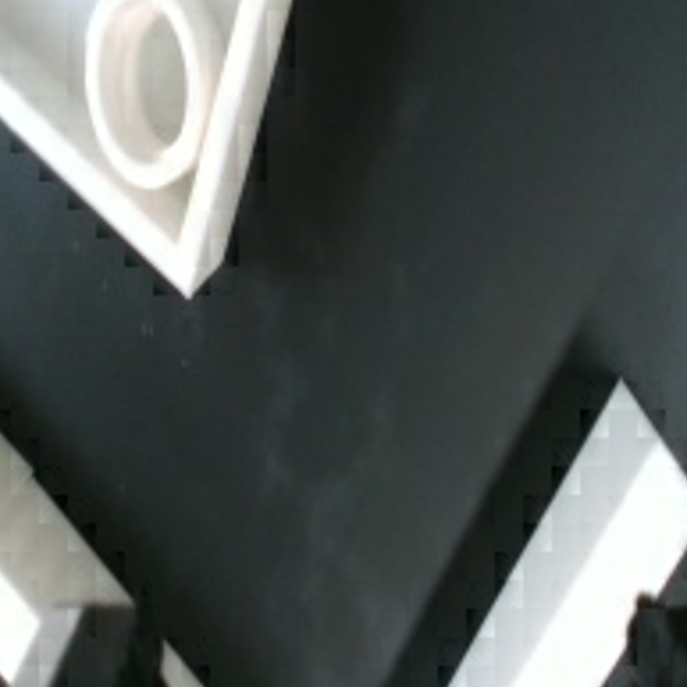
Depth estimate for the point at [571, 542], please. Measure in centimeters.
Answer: 17.9
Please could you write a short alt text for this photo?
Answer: A wrist camera view of white objects, including a ring in a white tray, on a dark surface.
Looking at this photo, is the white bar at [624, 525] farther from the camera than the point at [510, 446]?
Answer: no
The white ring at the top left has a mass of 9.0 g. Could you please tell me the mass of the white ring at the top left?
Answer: 9.0 g
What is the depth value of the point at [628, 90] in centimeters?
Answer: 17.4
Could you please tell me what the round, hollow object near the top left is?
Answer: A white ring
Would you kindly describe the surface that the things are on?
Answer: They are on a dark, nearly black, flat surface with some faint smudges.
